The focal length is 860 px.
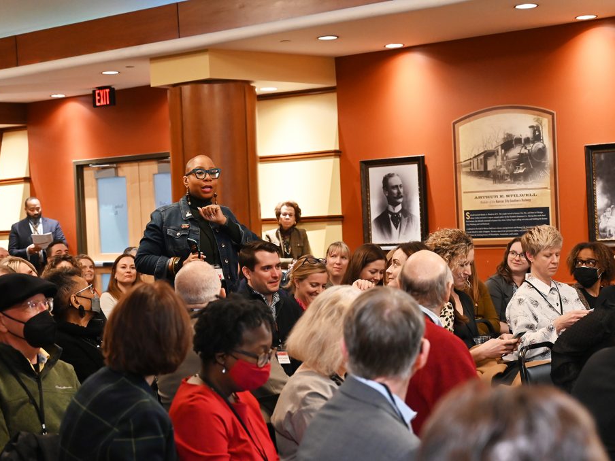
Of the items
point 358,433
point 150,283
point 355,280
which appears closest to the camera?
point 358,433

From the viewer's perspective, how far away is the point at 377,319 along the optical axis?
2.19m

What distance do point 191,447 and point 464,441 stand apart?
175 cm

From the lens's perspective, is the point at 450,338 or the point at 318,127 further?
the point at 318,127

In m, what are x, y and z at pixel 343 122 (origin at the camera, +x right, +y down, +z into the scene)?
(0.39, -1.17, 9.35)

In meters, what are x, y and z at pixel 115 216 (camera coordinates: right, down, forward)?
(-2.57, -0.19, 11.53)

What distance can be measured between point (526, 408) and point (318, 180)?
8.62 m

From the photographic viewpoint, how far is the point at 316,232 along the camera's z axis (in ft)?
31.5

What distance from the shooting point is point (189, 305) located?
3983mm

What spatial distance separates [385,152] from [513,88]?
4.92 feet

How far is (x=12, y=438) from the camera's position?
2.51m

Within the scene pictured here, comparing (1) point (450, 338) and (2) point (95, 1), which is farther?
(2) point (95, 1)

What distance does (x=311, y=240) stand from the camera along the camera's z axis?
965cm

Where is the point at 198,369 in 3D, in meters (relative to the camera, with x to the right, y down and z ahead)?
(-0.42, 0.54, 3.33)

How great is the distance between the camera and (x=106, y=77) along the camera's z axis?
33.0 feet

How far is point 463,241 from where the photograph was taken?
16.3ft

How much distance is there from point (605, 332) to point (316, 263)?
1.98 meters

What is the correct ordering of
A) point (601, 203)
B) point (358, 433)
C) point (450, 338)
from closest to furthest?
point (358, 433)
point (450, 338)
point (601, 203)

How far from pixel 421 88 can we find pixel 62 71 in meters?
3.92

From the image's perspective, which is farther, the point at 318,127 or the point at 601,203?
the point at 318,127

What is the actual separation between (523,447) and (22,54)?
9.36m

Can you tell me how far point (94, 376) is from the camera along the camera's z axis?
240cm

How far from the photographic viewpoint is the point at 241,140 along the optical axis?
856cm
